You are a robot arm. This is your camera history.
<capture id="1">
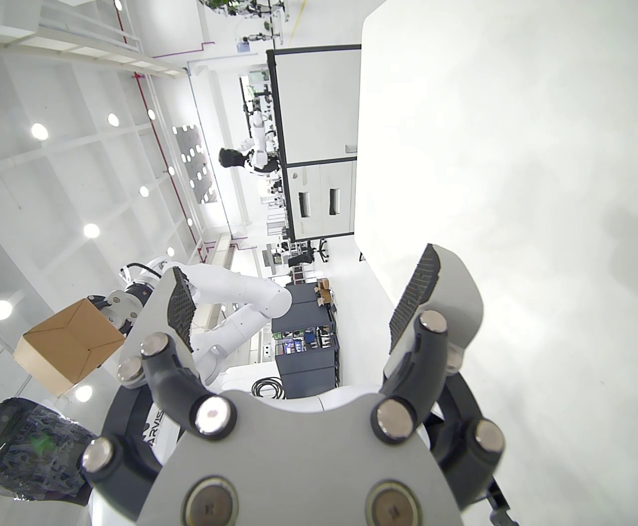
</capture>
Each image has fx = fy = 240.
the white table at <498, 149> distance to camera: 24 cm
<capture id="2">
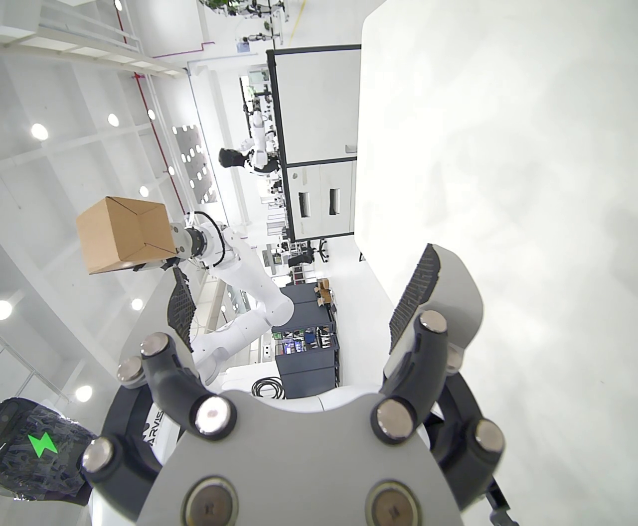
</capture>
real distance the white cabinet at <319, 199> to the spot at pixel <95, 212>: 78 cm
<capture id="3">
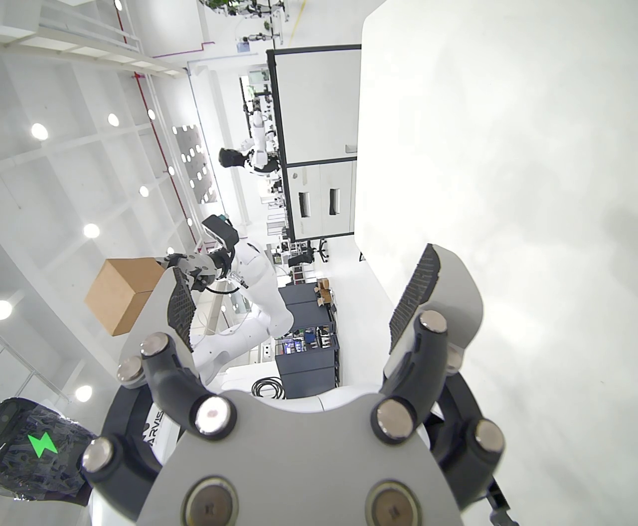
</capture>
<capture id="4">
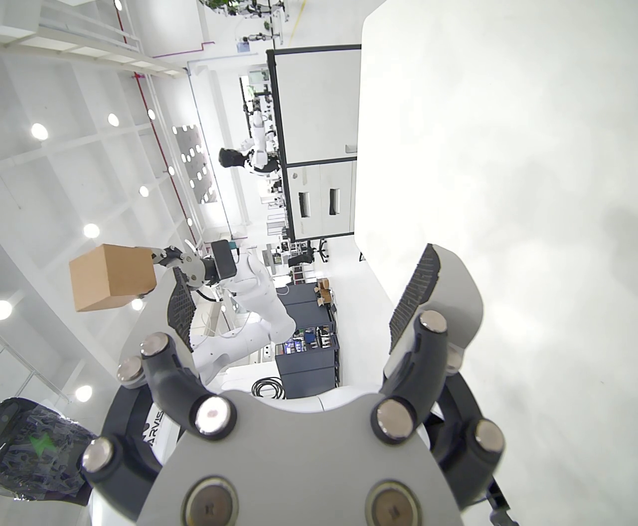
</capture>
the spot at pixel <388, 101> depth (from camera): 46 cm
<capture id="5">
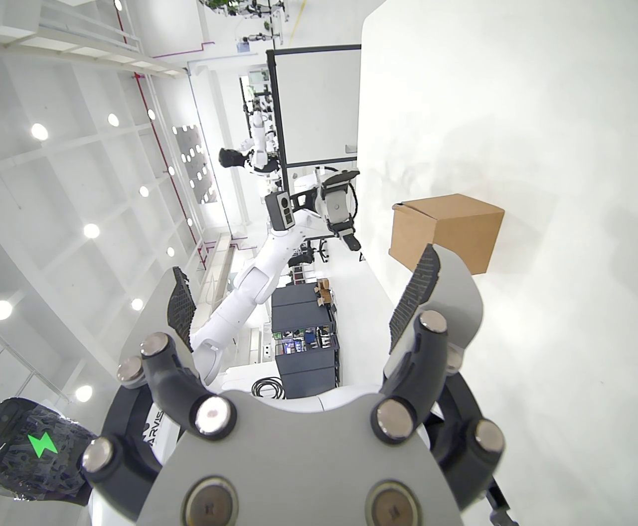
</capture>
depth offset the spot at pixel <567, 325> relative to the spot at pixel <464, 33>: -6 cm
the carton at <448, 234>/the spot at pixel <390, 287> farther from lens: the spot at pixel <390, 287>
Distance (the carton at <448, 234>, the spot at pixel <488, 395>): 23 cm
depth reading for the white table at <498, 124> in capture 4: 24 cm
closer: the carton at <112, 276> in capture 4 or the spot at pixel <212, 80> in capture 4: the carton at <112, 276> in capture 4
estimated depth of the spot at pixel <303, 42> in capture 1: 348 cm
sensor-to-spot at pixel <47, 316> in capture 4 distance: 285 cm
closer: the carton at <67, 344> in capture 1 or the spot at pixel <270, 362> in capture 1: the carton at <67, 344> in capture 1
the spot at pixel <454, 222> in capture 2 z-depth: 33 cm
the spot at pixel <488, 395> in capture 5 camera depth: 30 cm
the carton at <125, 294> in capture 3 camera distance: 33 cm
